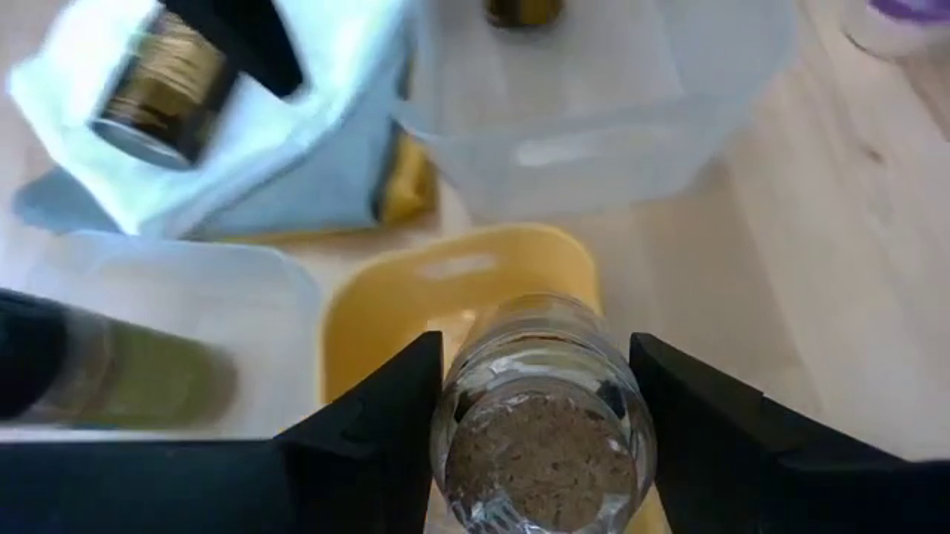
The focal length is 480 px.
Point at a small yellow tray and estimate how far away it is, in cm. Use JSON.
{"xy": [420, 291], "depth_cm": 20.3}
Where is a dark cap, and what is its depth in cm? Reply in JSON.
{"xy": [34, 343], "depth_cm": 15.3}
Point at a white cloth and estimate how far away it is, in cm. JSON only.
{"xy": [156, 200], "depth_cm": 26.6}
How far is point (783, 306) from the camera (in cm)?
20.4
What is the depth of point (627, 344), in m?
0.21
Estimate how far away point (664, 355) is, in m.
0.09
